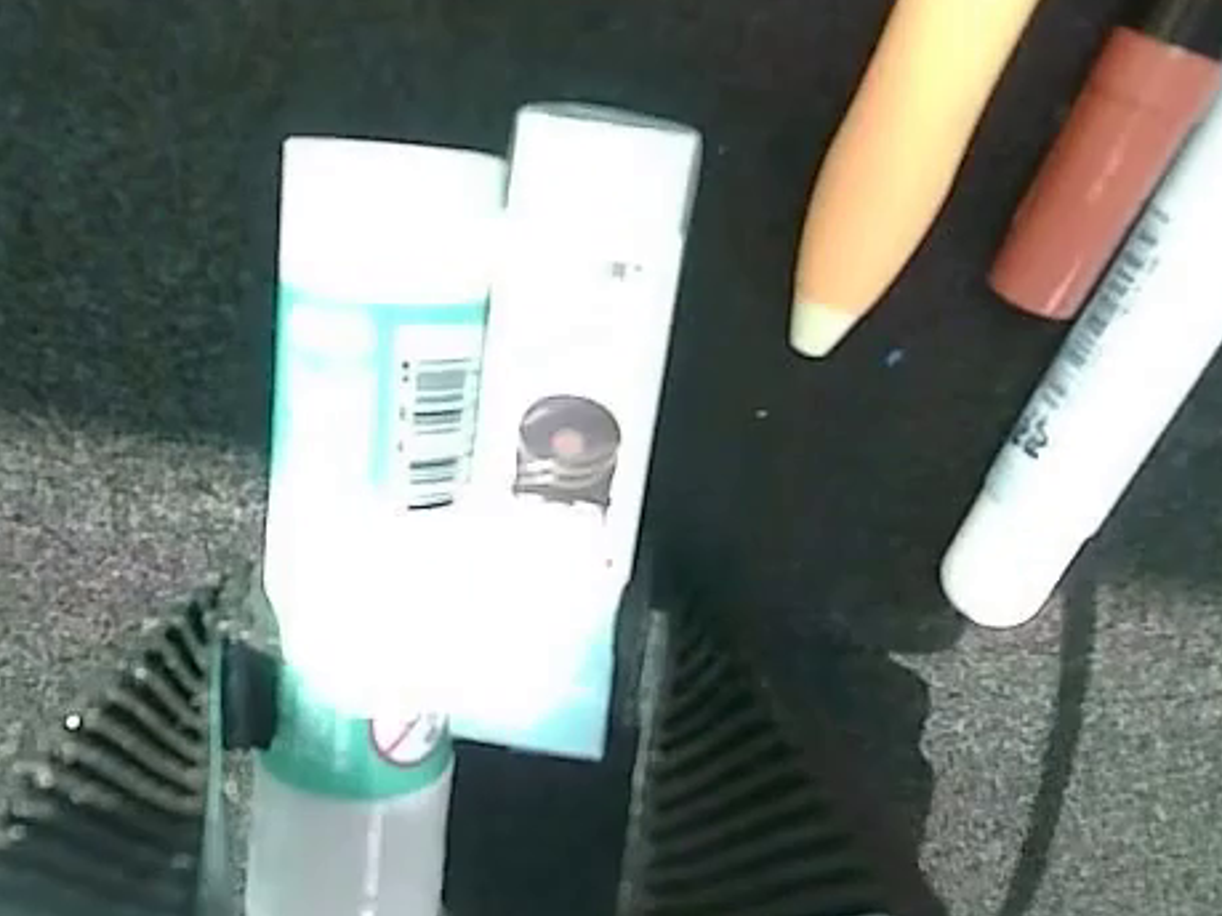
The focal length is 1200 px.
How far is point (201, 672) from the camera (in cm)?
11.7
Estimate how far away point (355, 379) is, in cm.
11.4
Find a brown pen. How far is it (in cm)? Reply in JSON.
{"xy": [1116, 142], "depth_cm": 10.7}
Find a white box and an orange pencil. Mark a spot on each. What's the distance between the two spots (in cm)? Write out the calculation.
White box: pixel (584, 485), depth ~ 11.6 cm
Orange pencil: pixel (943, 59), depth ~ 10.2 cm
Difference in the image plane ~ 4.7 cm
Depth difference = 11.6 - 10.2 = 1.4 cm
Distance = sqrt(difference in the image plane**2 + depth difference**2) = sqrt(4.7**2 + 1.4**2) = 4.9 cm
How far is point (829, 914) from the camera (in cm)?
8.6
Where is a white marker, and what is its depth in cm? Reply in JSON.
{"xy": [1143, 352], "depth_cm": 11.5}
